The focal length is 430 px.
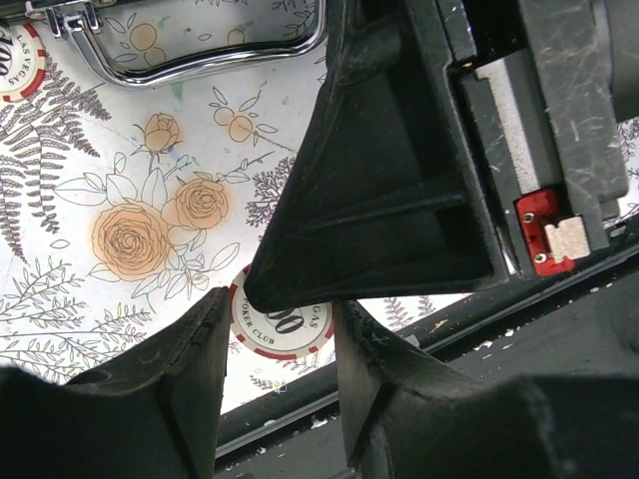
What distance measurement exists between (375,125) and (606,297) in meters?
0.234

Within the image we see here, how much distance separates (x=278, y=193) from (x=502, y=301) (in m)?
0.151

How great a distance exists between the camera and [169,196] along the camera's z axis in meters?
0.213

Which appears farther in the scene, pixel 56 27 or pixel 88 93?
pixel 88 93

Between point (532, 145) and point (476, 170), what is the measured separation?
0.47 inches

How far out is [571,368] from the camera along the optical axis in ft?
0.914

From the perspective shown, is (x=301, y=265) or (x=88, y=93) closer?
(x=301, y=265)

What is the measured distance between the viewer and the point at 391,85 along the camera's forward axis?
4.21 inches

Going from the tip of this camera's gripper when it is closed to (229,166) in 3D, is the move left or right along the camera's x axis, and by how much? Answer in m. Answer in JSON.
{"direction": "left", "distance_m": 0.032}

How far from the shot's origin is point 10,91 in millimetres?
187

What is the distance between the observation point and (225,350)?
0.121m

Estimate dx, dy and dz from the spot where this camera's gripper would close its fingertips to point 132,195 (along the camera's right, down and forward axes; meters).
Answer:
(-0.081, -0.043, 0.062)

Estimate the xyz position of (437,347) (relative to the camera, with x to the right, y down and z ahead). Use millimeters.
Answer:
(71, 65, 264)

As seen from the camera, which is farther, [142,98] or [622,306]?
[622,306]

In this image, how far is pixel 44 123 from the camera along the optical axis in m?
0.195

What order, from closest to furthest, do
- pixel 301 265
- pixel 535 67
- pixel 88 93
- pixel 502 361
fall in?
pixel 535 67 → pixel 301 265 → pixel 88 93 → pixel 502 361

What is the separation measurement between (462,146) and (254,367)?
18.7cm

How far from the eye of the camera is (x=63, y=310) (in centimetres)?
21.7

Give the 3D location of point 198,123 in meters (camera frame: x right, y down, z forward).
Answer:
(-0.060, -0.057, 0.208)

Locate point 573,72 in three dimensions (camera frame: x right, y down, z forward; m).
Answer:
(0.046, -0.030, 0.081)

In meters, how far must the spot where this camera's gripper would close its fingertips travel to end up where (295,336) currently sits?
0.016

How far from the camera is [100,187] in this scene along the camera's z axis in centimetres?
20.6

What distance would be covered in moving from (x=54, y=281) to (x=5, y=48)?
113 mm

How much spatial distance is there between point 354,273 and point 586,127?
0.221 ft

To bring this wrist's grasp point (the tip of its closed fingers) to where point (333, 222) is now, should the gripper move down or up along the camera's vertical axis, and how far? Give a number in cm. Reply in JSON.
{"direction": "up", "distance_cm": 2.5}

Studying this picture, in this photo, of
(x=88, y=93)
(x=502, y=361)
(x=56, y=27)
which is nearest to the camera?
(x=56, y=27)

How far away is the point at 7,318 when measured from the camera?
0.213 metres
